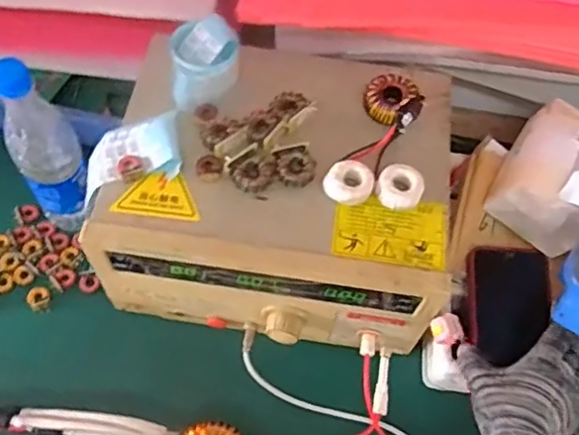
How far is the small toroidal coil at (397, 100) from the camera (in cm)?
58.4
